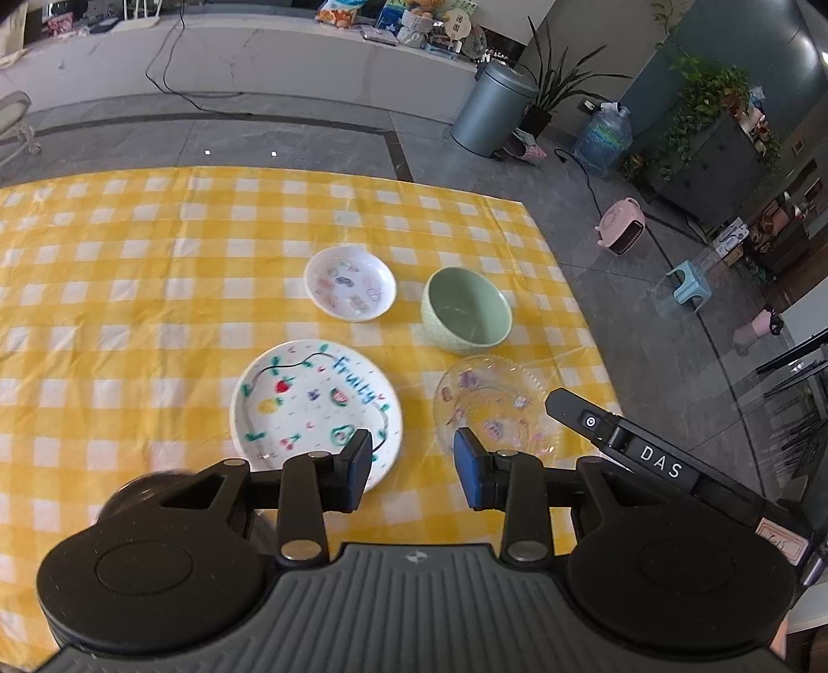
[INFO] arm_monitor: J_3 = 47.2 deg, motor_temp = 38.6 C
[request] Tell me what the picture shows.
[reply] It shows a gripper above a table with a checked cloth, on which several plates and bowls are set out.
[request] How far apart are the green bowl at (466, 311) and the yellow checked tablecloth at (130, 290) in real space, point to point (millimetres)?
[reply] 362
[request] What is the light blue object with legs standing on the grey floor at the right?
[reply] It is a small plastic stool.
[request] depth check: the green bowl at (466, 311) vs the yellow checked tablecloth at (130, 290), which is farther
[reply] green bowl
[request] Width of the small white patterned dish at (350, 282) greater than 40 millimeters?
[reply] Yes
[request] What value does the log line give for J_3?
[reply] 47.2 deg
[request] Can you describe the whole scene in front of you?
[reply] Your black gripper is over a table covered with a yellow and white checked cloth, holding a plate with fruit drawings, a small patterned dish, a pale green bowl and a clear dish. Beyond the table is a grey tiled floor with a bin, a potted plant, a large water bottle and a small stool. A long pale counter with various items on it runs along the back.
